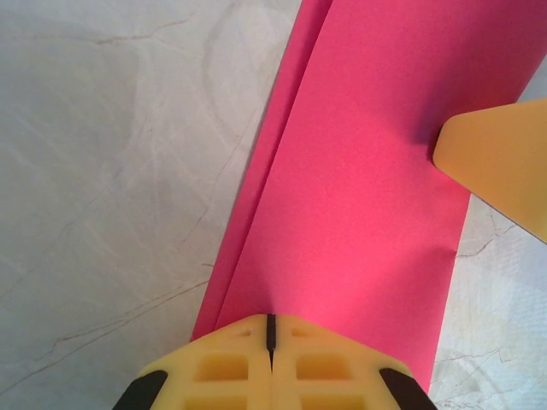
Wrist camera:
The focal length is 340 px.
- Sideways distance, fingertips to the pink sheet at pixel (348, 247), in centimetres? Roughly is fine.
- 2cm right
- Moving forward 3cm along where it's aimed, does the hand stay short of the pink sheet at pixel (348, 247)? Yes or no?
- no
